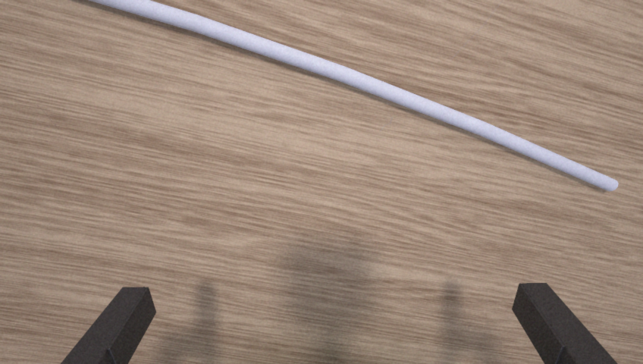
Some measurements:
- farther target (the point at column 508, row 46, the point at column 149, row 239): point at column 149, row 239
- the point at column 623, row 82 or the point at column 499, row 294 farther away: point at column 499, row 294
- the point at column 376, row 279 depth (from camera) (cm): 19
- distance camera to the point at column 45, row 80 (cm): 14
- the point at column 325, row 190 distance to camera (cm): 17
